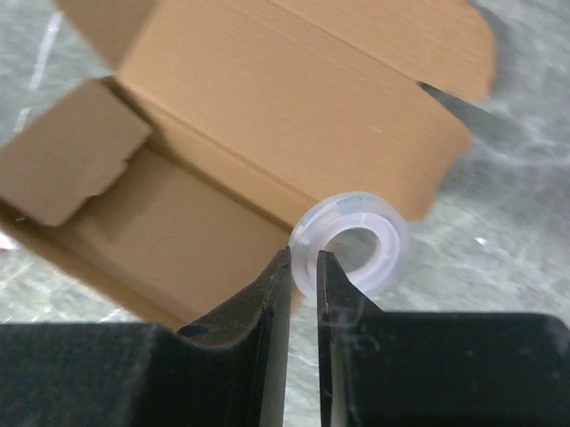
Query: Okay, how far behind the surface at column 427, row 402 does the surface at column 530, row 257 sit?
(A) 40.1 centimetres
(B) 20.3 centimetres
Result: B
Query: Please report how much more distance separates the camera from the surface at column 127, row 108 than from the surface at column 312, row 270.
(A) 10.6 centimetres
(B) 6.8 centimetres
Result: A
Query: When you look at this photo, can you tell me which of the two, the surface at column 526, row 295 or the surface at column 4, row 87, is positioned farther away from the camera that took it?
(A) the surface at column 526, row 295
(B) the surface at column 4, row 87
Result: B
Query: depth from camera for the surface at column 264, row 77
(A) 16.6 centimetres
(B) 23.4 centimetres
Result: B
